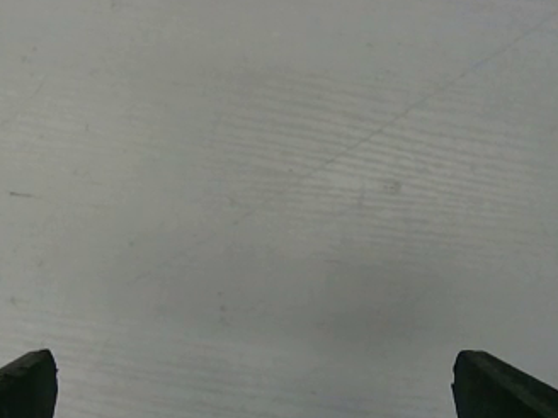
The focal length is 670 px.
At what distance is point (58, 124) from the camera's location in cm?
27.1

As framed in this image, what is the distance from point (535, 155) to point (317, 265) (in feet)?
0.297

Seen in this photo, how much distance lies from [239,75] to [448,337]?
0.129m

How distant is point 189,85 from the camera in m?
0.266

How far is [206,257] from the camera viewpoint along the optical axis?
0.262 meters

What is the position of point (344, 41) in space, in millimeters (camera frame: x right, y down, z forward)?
(25, -63, 261)

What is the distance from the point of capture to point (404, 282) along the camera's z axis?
0.254 meters

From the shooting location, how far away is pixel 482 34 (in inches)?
10.07

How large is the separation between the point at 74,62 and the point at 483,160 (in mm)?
165

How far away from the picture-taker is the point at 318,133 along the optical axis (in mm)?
260

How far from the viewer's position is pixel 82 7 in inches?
10.72

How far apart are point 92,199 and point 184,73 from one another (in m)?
0.062

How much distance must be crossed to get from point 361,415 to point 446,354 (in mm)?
40

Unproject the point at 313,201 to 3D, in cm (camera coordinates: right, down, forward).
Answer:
(1.3, -0.3, 25.9)

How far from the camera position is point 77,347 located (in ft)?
0.873

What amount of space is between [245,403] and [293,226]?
7.2 cm

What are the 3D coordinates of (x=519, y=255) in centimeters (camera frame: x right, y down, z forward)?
(9.0, 1.8, 25.1)

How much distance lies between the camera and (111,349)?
26.5 cm
